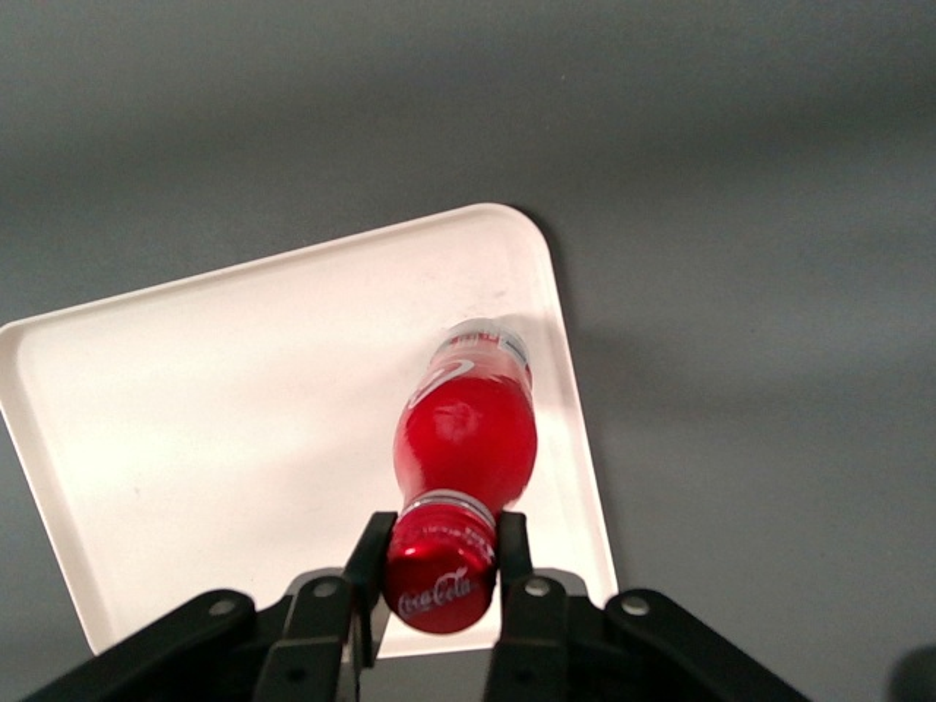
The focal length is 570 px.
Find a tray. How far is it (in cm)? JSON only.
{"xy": [202, 420], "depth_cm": 36.0}
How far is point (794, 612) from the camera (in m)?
0.33
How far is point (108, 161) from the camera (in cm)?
33.4
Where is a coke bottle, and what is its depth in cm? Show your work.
Location: (465, 430)
Edge pixels: (394, 455), (519, 495)
Span in pixels = √((519 − 394)² + (495 − 455)²) = 131 px
Actual span ≈ 4.3 cm
Depth = focal length × actual span / span in pixels = 570 × 4.3 / 131 = 18.7 cm
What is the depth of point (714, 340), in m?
0.31
